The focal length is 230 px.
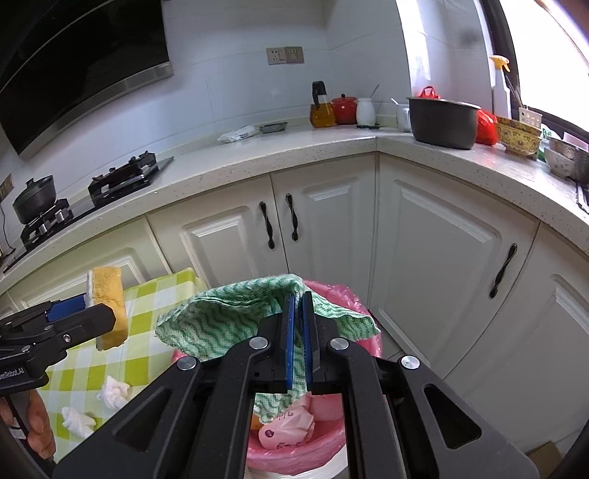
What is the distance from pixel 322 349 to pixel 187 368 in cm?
5.0

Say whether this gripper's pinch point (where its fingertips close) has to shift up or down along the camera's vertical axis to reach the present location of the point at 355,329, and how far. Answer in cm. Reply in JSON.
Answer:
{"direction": "down", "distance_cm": 1.9}

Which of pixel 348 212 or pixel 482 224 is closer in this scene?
pixel 482 224

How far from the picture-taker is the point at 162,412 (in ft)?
0.151

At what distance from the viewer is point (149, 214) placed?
42.0 centimetres

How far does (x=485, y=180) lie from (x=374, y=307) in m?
0.713

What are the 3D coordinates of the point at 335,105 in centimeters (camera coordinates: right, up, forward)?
(15.8, 55.2, 77.6)

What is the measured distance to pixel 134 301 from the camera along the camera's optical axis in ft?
1.350

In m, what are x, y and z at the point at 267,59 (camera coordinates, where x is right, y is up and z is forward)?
(-0.131, 0.837, 0.776)

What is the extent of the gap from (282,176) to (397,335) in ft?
2.257

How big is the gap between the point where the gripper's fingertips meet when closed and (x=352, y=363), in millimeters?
63

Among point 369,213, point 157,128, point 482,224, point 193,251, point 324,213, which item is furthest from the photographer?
point 157,128

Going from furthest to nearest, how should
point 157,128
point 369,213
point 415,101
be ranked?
point 157,128 > point 369,213 > point 415,101

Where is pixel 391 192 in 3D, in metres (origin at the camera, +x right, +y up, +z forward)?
(0.260, 0.139, 0.572)

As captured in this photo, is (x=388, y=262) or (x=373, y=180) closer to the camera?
(x=373, y=180)

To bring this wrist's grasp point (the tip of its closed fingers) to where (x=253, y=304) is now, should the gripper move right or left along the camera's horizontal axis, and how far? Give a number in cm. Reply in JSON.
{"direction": "left", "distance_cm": 2.5}

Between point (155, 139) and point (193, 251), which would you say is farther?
point (155, 139)

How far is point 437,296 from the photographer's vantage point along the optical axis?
1.659 feet

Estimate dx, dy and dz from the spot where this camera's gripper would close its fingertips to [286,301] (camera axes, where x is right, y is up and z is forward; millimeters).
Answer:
(-6, 7, -18)

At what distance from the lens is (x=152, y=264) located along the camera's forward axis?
0.477 m

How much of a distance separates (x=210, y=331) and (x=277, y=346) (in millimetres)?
65

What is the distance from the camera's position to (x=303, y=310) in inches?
4.17

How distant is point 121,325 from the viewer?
0.361 feet

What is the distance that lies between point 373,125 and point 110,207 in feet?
2.780

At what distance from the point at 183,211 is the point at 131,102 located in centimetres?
73.5

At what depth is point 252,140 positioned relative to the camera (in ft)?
2.325

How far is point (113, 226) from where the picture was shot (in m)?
0.369
